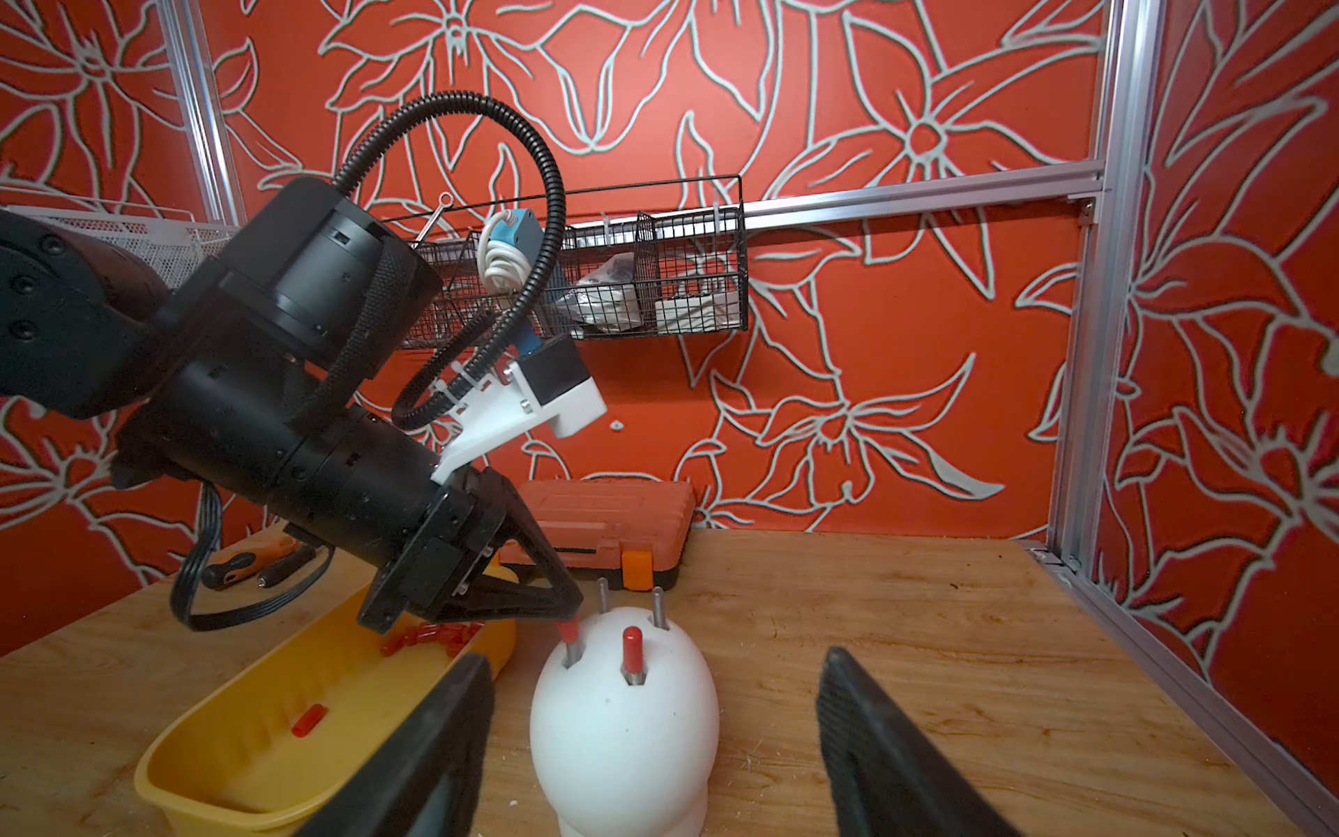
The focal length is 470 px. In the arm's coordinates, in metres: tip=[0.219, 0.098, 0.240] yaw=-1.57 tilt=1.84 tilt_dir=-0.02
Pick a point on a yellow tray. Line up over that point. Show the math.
Yellow tray: pixel (238, 755)
Spot straight below the gripper: below the image
Error right in the image ≈ -0.325 m
Error up in the image ≈ 0.211 m
Image right, in the arm's axes = (cos(yaw), sin(yaw)) = (cos(-1.57), sin(-1.57)) = (0.001, -1.000)
Image up, in the arm's axes = (-sin(yaw), cos(yaw)) = (1.000, 0.001)
Move = error right * image right + error up * image up = -0.325 * (0.001, -1.000) + 0.211 * (1.000, 0.001) = (0.211, 0.325) m
Target = tip + move = (0.219, 0.098) + (0.211, 0.325) = (0.430, 0.423) m
Distance to move = sqrt(0.211^2 + 0.325^2) = 0.387 m
Lined up already (within 0.02 m)? 0.387 >= 0.02, so no
